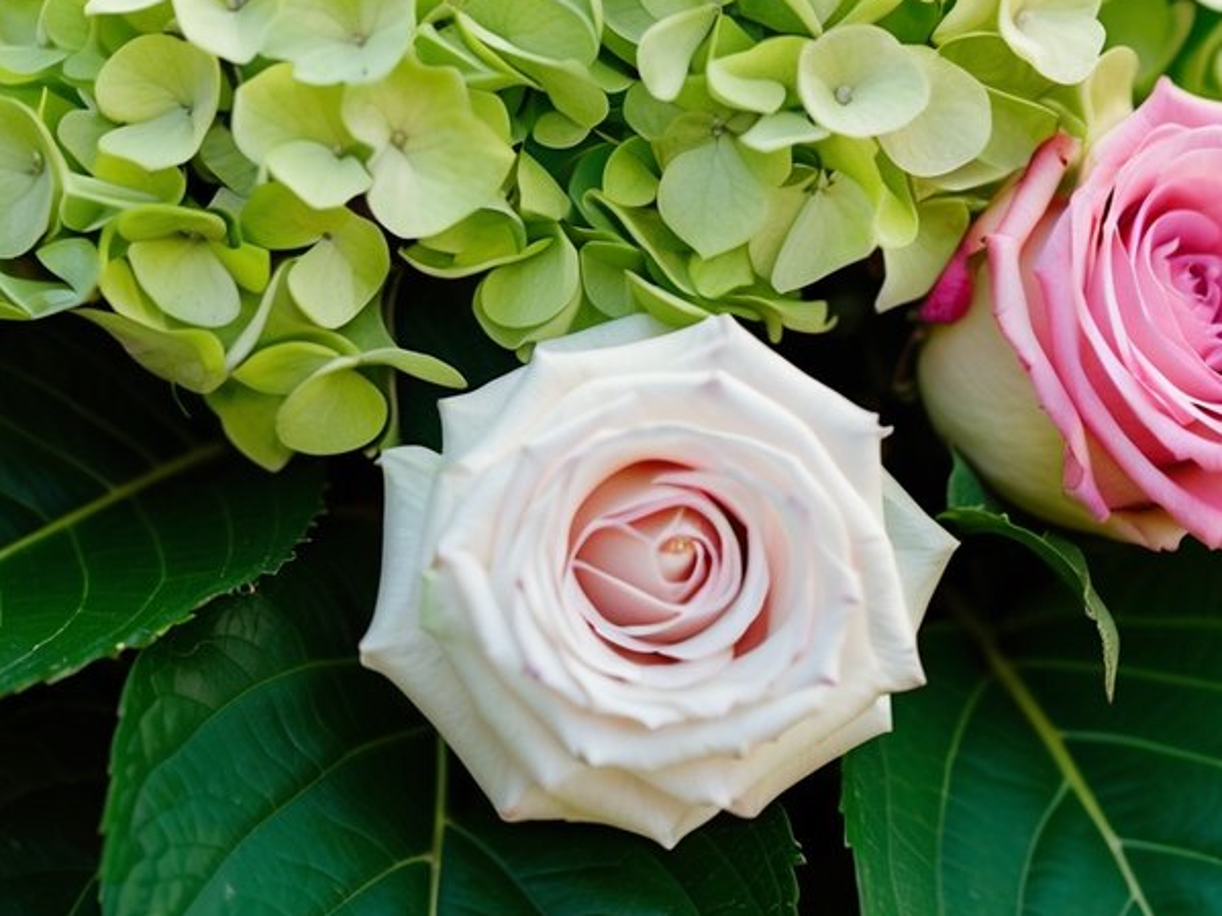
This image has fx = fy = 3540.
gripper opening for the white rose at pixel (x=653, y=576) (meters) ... 0.06
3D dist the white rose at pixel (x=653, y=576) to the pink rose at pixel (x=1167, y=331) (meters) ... 0.07
